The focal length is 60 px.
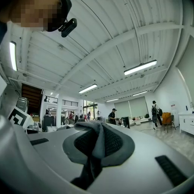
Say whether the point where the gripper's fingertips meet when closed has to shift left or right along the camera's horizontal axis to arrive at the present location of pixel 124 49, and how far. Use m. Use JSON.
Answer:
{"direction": "right", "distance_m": 0.760}

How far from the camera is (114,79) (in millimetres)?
2634

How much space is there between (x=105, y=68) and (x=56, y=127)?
3433 mm

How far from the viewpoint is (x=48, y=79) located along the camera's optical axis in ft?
6.581

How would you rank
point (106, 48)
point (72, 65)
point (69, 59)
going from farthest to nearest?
point (72, 65) > point (69, 59) > point (106, 48)

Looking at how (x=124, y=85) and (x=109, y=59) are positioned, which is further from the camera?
(x=124, y=85)

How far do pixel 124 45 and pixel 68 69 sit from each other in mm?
1933

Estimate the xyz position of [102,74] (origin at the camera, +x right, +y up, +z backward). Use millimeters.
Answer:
(220, 941, -2241)

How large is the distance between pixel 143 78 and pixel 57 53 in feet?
12.801

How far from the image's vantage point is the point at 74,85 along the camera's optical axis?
9.848 ft

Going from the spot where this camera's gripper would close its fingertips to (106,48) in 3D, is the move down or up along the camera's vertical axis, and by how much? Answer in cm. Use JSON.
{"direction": "up", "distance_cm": 116.4}

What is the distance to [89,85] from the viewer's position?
3.095 meters

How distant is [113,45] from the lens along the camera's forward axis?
98.3 cm

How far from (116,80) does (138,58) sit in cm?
147.6

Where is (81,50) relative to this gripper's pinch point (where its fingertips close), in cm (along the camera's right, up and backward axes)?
(-42.7, 128.0, -115.9)

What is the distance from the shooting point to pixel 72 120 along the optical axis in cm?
398.7

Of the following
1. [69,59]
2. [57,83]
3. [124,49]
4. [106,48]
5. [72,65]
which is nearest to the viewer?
[106,48]

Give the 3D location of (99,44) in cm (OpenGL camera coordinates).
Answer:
(3.6, 131.2, -112.6)

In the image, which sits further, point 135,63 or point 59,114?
point 59,114

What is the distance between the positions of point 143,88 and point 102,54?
369.0 centimetres

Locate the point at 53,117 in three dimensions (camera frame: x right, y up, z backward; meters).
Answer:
(-2.472, -1.196, -2.742)

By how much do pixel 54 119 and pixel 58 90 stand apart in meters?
1.804

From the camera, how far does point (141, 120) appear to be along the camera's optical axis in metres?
4.050

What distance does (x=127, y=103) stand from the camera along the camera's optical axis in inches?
185.84

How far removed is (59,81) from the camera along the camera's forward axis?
8.331 feet

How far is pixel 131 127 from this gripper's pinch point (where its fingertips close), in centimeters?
525.8

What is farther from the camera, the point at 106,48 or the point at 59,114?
the point at 59,114
